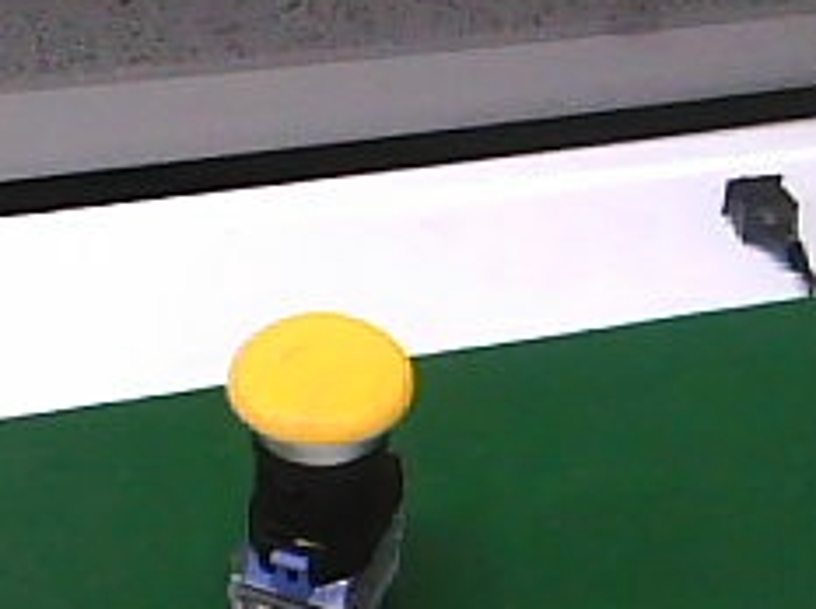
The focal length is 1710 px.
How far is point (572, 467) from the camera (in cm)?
42.9
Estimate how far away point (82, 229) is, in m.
0.613
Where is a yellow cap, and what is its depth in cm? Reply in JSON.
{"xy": [323, 376], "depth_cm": 34.1}
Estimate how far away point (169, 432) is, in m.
0.438
